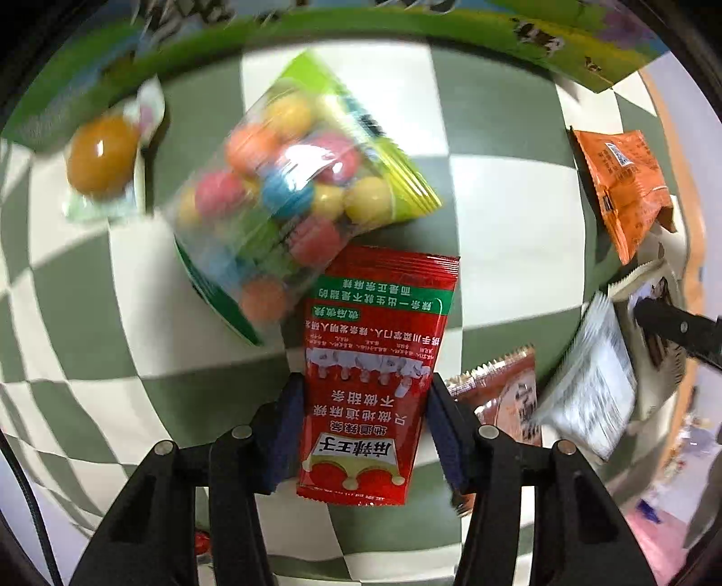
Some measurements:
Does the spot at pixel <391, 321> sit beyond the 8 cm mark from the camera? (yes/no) yes
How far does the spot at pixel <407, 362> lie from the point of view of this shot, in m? about 0.101 m
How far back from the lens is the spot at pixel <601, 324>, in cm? about 11.0 cm
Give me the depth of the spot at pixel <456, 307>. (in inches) about 4.4 in
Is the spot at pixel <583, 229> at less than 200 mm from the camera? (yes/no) yes
